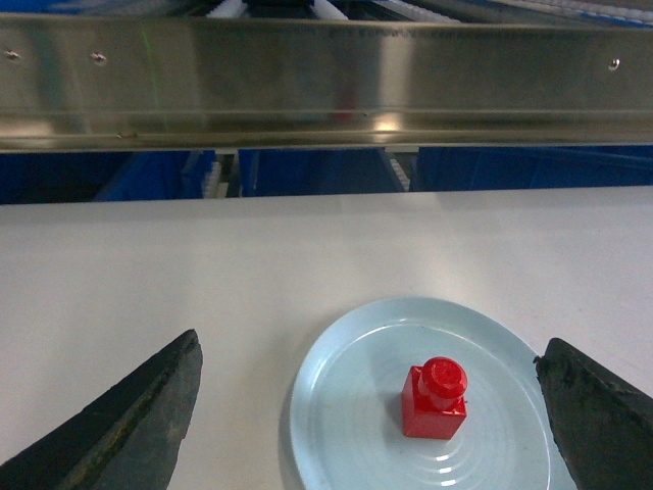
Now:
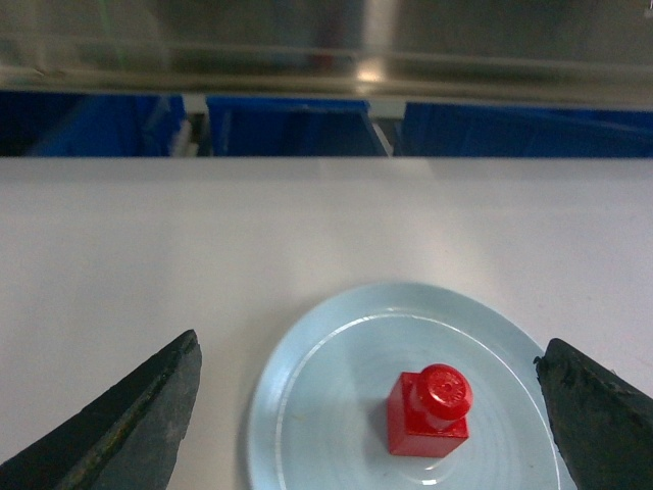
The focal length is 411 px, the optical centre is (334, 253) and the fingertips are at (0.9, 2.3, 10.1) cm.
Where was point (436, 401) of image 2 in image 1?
[437, 384]
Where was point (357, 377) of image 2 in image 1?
[376, 375]
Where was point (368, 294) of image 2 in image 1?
[384, 307]
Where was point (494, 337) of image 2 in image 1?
[494, 343]
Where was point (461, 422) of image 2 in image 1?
[460, 402]
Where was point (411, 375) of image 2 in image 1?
[419, 367]
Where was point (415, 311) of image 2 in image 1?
[425, 322]
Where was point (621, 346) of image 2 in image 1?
[607, 350]
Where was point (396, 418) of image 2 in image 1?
[408, 404]
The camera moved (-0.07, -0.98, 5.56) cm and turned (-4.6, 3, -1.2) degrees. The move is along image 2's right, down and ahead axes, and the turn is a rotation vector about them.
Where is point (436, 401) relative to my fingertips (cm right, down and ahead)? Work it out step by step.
In image 1: (437, 384)
Lens distortion: small
Without the rotation = (437, 384) rotated by (4.6, -3, 1.2) degrees = (410, 349)
Parallax in y = 349 - 401 = -52 px
Pixels from centre = 349 - 253 = 96 px
Depth = (focal length · move down - pixels from centre · move ahead) / parallax = (411 · (-0.98) - 96 · 5.56) / (-52) = (-402.78 - 533.76) / (-52) = -936.54 / (-52) = 18.0 cm
Right of the camera = (x - centre x) · depth / focal length = (436 - 334) · 18.0 / 411 = 4.5 cm
Down from the camera = (y - centre y) · depth / focal length = (401 - 253) · 18.0 / 411 = 6.5 cm
From the fingertips = (right, down, depth) - fingertips = (4.5, 6.5, 18.0) - (0.9, 2.3, 10.1) = (3.6, 4.2, 7.9) cm
If I closed now, would that point be between the fingertips? no
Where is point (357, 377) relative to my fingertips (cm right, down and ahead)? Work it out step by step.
In image 1: (376, 375)
Lens distortion: small
Without the rotation = (376, 375) rotated by (4.6, -3, 1.2) degrees = (352, 340)
Parallax in y = 340 - 377 = -37 px
Pixels from centre = 340 - 253 = 87 px
Depth = (focal length · move down - pixels from centre · move ahead) / parallax = (411 · (-0.98) - 87 · 5.56) / (-37) = (-402.78 - 483.72) / (-37) = -886.5 / (-37) = 24.0 cm
Right of the camera = (x - centre x) · depth / focal length = (357 - 334) · 24.0 / 411 = 1.3 cm
Down from the camera = (y - centre y) · depth / focal length = (377 - 253) · 24.0 / 411 = 7.2 cm
From the fingertips = (right, down, depth) - fingertips = (1.3, 7.2, 24.0) - (0.9, 2.3, 10.1) = (0.4, 4.9, 13.9) cm
If I closed now, would that point be between the fingertips? no
